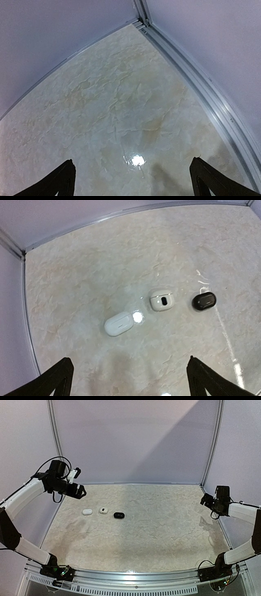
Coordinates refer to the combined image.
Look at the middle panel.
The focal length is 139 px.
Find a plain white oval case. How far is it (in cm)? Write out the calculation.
Location: (119, 324)
Endpoints: (105, 330), (132, 317)
Span in the image = √((132 - 105)² + (330 - 317)²) = 30 px
Real span ≈ 6.5 cm
Distance from the camera = focal length × real span / span in the image = 139 × 6.5 / 30 = 30.1 cm
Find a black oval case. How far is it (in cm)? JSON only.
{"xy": [203, 300], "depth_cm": 29.5}
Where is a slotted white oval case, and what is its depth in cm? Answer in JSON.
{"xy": [162, 300], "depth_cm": 29.6}
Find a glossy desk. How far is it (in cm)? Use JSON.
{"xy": [102, 273], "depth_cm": 34.2}
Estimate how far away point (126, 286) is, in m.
0.33
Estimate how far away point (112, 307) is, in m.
0.32
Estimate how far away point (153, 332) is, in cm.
30.0
